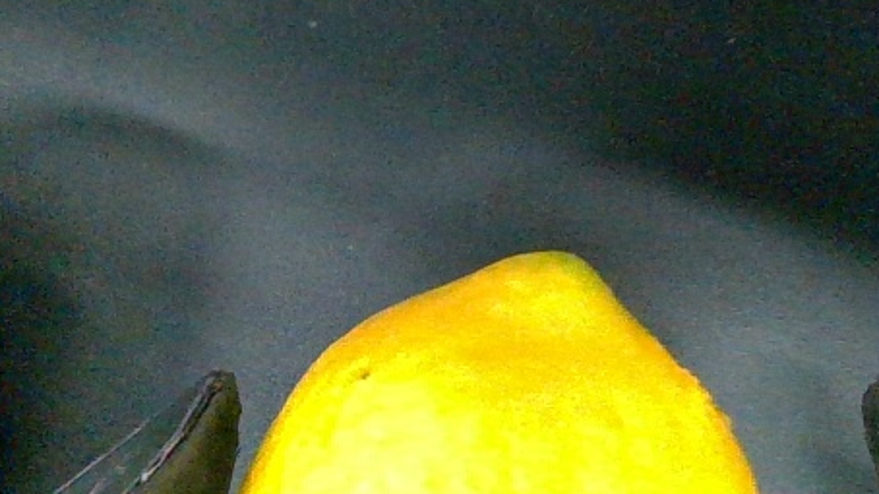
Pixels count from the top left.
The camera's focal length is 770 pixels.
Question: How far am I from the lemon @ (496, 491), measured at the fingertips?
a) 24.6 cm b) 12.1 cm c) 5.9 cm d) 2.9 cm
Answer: d)

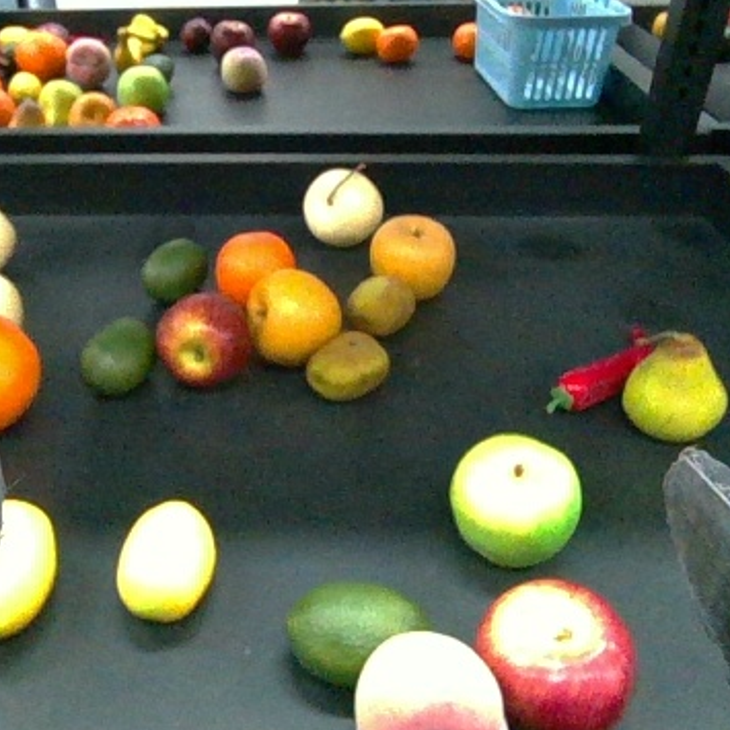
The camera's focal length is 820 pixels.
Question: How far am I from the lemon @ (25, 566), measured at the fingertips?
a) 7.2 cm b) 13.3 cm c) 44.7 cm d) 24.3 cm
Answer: c)

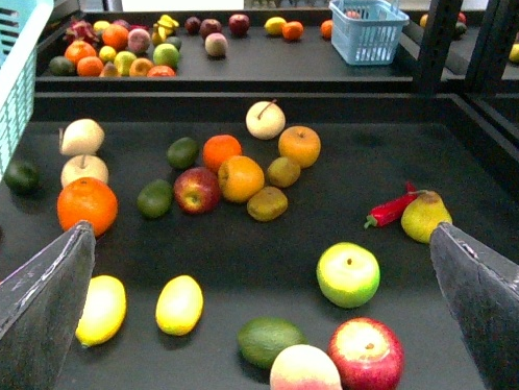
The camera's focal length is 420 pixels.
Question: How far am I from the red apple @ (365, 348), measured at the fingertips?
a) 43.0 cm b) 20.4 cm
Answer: a)

